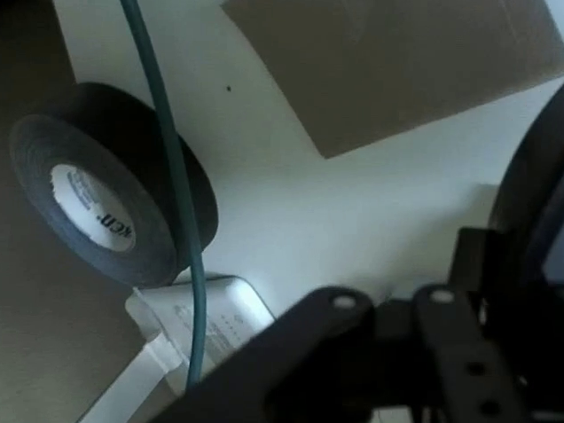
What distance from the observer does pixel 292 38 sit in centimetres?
33.8

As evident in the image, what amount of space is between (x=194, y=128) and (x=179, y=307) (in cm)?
21.0

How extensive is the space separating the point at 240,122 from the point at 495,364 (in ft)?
1.06

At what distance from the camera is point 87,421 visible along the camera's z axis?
0.61 metres

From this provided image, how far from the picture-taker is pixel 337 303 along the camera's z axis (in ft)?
0.41

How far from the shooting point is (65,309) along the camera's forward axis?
91.8 cm

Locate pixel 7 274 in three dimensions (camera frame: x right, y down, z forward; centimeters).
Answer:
(-38.0, 8.8, 96.9)

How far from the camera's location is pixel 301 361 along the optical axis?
10.8 cm

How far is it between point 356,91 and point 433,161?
55 mm

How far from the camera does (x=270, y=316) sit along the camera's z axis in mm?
542

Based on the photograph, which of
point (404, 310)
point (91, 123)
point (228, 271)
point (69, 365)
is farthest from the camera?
point (69, 365)

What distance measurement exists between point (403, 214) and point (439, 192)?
0.107 ft

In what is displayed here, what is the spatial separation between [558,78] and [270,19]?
14.9cm

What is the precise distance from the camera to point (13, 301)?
0.93 metres

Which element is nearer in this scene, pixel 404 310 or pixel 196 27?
pixel 404 310

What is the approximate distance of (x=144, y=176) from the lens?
0.43m

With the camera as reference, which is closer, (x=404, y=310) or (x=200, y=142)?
(x=404, y=310)

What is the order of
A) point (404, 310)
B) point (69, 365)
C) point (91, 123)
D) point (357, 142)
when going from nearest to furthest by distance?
point (404, 310) < point (357, 142) < point (91, 123) < point (69, 365)

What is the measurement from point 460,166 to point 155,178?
0.671 feet

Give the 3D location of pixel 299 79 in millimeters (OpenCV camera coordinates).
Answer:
(10, -72, 352)

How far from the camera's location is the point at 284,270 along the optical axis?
0.48m

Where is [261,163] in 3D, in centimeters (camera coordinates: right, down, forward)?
(-1.3, -3.1, 42.0)
